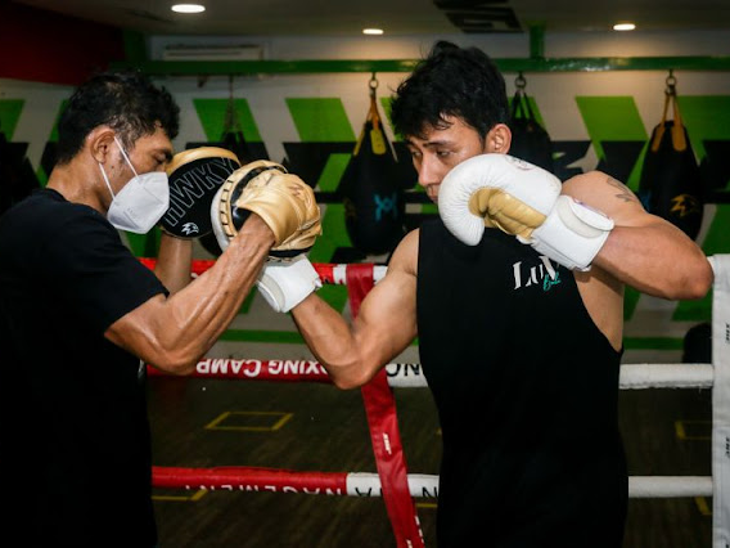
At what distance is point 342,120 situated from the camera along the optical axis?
22.0ft

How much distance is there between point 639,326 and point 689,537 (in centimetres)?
302

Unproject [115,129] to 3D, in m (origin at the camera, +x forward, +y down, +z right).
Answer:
(1.74, -0.28, -0.48)

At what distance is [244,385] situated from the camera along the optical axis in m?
6.65

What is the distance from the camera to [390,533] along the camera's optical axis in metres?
3.78

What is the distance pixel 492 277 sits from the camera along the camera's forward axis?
1.67 m

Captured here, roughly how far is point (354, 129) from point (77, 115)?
5.07 metres

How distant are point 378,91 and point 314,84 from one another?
0.53 meters

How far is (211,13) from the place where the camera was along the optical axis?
17.8ft

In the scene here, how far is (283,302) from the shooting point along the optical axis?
170 cm

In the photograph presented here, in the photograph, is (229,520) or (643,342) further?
(643,342)

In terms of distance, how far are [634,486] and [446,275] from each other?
733 mm

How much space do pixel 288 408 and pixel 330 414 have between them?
37 centimetres

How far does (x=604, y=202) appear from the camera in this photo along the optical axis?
1676mm

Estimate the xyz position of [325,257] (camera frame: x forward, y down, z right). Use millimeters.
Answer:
(6835, -122, -298)

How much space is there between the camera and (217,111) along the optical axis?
6.85 m

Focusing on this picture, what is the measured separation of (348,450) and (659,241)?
358 cm

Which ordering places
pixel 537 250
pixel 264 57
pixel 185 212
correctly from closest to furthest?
1. pixel 537 250
2. pixel 185 212
3. pixel 264 57

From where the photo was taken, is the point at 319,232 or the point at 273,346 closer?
the point at 319,232

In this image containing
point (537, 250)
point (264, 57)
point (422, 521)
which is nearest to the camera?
point (537, 250)

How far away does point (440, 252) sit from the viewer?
172cm

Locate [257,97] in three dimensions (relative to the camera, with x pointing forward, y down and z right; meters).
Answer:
(6.82, -1.34, -0.81)

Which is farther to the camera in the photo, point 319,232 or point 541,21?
point 541,21
